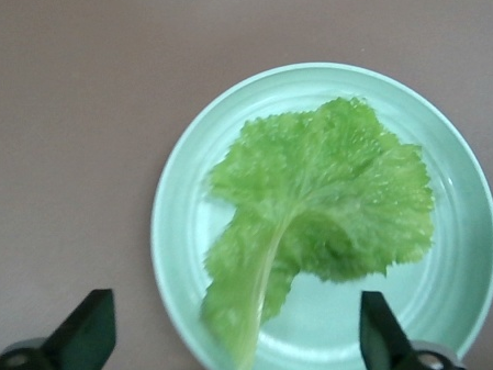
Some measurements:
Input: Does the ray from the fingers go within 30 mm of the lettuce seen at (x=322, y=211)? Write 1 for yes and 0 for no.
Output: 0
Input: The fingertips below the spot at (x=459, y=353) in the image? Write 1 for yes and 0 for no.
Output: 0
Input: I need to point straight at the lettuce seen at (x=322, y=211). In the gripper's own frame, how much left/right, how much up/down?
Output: right: 44 mm and up: 23 mm
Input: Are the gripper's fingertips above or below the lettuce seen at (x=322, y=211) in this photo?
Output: below
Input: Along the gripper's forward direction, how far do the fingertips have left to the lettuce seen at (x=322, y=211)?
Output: 82 mm
